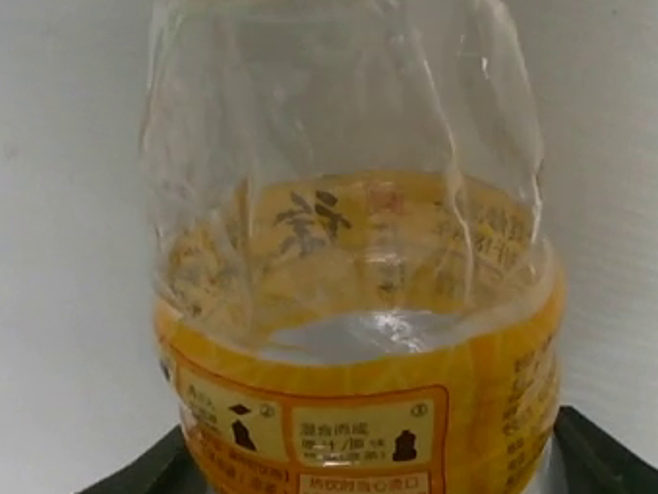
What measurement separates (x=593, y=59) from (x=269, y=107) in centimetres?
5.8

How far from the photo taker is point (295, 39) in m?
0.112

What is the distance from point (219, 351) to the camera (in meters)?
0.100

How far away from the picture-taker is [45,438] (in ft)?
0.726

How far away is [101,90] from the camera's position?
15.8 centimetres

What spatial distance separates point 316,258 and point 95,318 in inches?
4.29

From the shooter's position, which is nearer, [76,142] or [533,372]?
[533,372]

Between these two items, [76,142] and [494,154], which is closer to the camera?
[494,154]

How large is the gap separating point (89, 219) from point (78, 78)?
0.033m

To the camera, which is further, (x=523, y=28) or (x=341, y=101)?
(x=523, y=28)

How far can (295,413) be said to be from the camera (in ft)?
0.318

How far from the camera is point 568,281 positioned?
15.1cm

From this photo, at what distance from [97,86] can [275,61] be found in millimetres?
60

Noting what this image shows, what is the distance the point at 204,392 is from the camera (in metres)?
0.103

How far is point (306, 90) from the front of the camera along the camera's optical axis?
0.109 m

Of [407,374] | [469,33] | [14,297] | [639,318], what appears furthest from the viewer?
[14,297]

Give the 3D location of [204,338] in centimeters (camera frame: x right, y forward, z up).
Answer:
(-1.6, 10.2, -1.2)

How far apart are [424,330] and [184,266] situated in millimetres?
35

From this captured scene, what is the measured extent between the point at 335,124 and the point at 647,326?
85 mm

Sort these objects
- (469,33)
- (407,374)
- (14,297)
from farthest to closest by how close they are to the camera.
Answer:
(14,297), (469,33), (407,374)

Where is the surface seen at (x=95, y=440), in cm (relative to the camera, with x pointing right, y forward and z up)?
(-6.5, 21.6, -5.5)

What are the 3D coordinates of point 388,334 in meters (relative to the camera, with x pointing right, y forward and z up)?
(0.008, 0.096, -0.011)

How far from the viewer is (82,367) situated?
20.2cm
